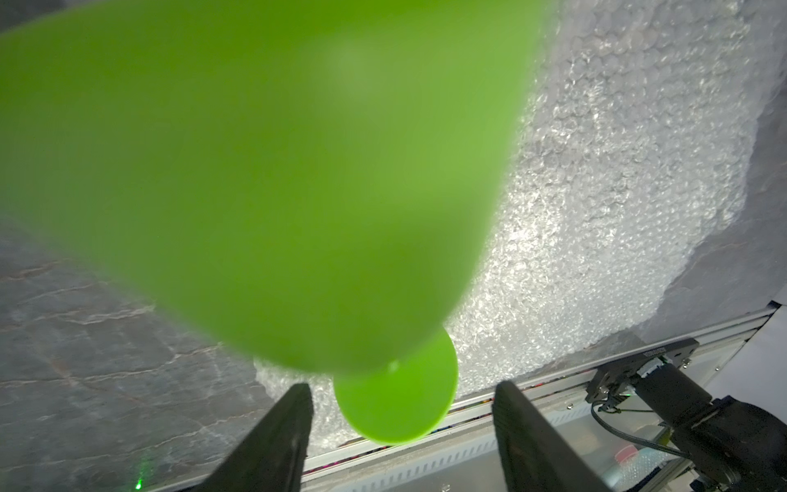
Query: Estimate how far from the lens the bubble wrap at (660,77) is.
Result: Depth: 17.0 centimetres.
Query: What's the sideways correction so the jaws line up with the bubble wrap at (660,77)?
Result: From here, 16.3 centimetres right.
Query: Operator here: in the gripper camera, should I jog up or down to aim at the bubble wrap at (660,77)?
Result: Nudge it up.
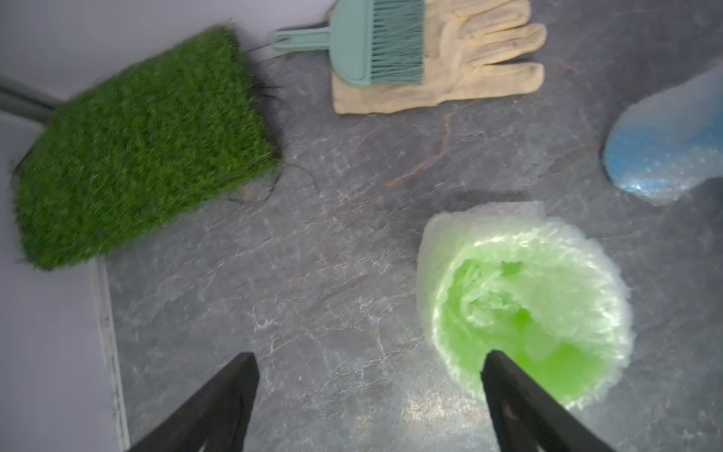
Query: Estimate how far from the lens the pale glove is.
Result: Depth: 29.4 centimetres.
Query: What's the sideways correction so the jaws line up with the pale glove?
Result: From here, 13.3 centimetres right.
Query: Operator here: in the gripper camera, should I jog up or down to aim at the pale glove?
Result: Nudge it up.
